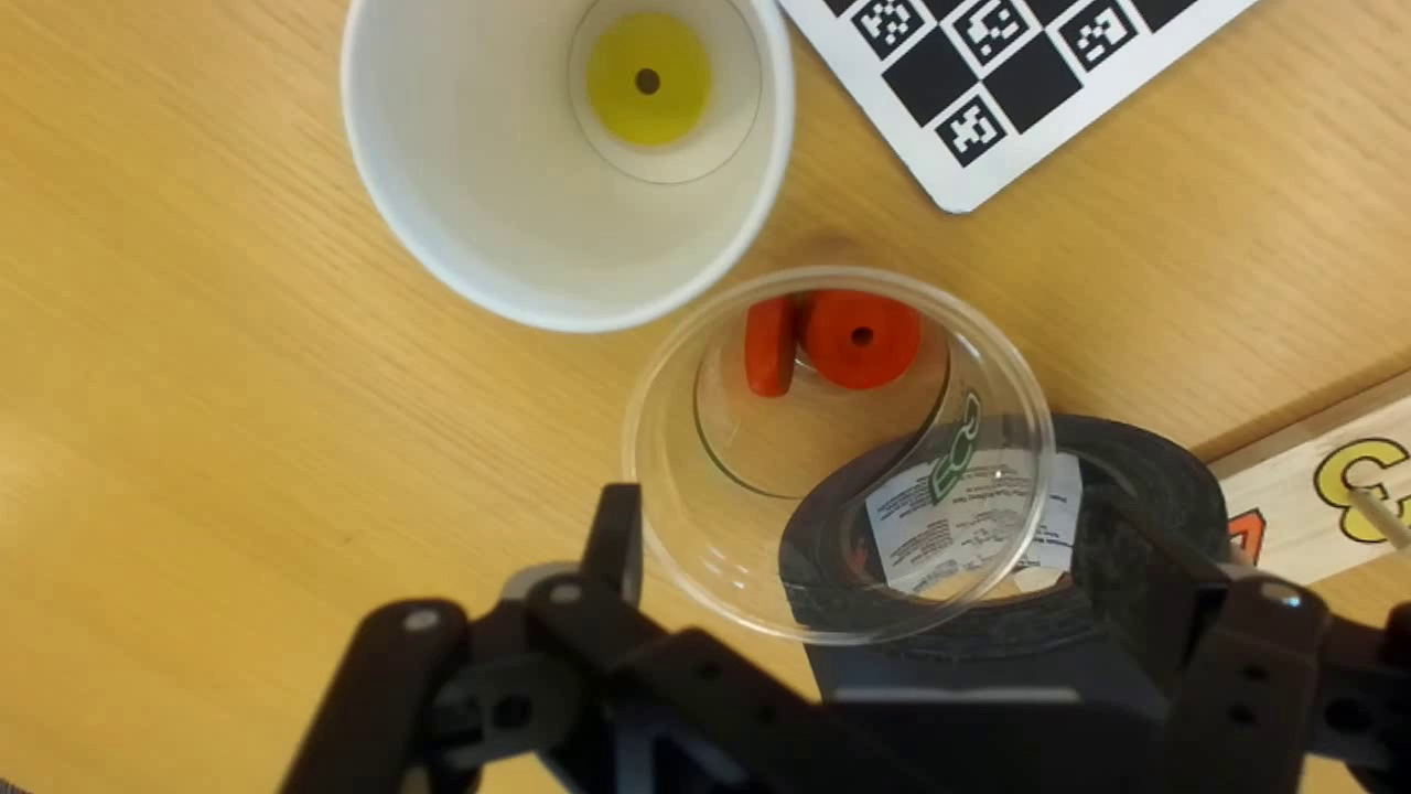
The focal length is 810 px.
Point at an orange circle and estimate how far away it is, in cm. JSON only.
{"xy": [860, 334], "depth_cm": 26.6}
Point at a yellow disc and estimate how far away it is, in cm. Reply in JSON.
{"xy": [648, 62], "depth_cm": 24.0}
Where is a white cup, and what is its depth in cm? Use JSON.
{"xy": [580, 227], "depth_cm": 22.1}
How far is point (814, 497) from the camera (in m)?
0.271
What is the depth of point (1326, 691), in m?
0.112
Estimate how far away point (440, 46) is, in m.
0.174
